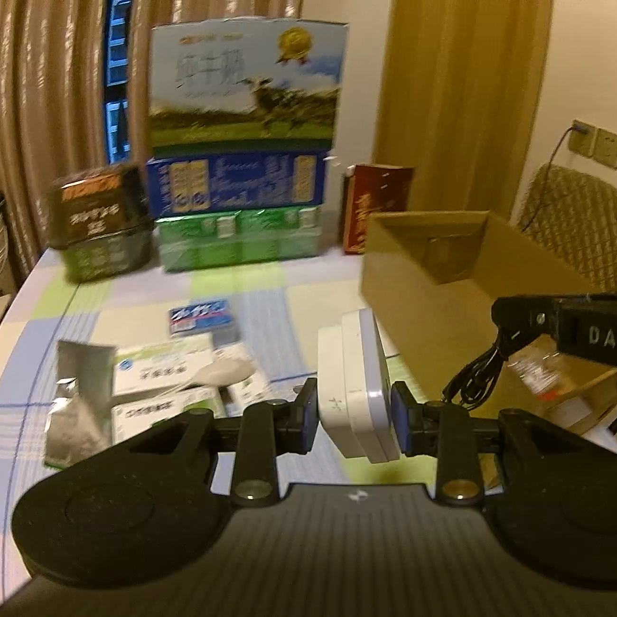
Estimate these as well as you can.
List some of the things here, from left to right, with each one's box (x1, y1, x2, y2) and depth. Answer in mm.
silver foil pouch: [44, 340, 116, 469], 233 mm
black plastic container: [48, 164, 153, 282], 420 mm
blue box: [147, 151, 327, 218], 448 mm
small blue box: [169, 299, 234, 337], 400 mm

